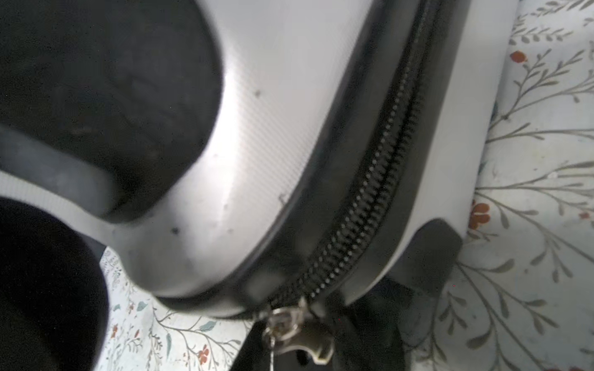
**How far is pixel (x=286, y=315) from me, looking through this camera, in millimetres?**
81 mm.

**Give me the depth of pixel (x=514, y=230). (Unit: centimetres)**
13.6 cm.

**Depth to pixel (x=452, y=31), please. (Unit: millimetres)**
85 mm.

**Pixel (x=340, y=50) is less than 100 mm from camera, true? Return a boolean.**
True

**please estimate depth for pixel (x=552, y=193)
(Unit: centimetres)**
13.1 cm.

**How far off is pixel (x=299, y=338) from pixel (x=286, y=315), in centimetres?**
1.2 cm.

